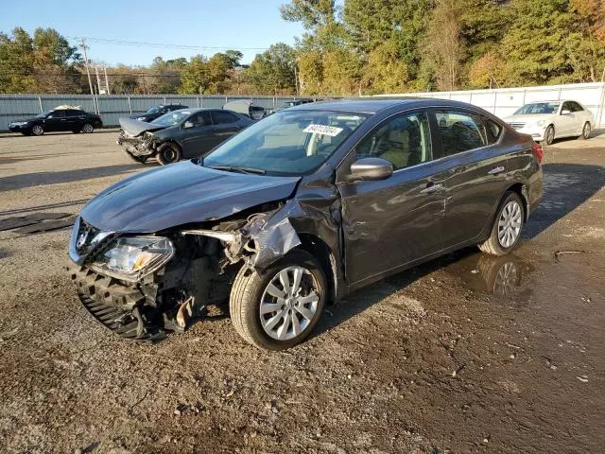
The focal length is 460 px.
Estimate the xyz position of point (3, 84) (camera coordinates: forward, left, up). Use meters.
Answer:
(55.03, 35.67, 16.96)

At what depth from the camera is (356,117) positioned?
381 centimetres

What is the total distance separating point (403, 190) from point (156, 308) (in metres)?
2.08

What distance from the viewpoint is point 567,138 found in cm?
1869

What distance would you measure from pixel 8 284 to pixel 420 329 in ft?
12.7

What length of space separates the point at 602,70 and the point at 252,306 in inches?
1692

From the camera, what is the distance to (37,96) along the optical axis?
30844mm

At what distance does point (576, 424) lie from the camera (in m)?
2.53

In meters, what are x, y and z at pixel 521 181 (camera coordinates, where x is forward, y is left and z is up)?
(5.04, -2.39, 0.50)

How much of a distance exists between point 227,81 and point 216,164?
7877 centimetres

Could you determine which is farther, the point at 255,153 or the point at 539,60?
the point at 539,60

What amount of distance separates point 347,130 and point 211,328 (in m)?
1.89

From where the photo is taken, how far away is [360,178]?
3.39m

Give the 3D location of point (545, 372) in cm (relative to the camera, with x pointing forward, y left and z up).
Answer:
(302, -159, -95)

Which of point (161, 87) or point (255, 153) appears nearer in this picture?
point (255, 153)

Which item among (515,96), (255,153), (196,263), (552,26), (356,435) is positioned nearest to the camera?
(356,435)

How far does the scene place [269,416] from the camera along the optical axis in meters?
2.62

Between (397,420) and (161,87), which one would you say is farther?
(161,87)

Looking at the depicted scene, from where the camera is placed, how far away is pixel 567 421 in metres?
2.56

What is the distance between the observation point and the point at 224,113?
14023 millimetres

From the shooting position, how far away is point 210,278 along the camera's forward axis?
3.06 meters

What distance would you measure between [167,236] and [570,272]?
13.3ft

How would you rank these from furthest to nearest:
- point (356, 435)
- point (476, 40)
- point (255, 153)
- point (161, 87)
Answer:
point (161, 87)
point (476, 40)
point (255, 153)
point (356, 435)
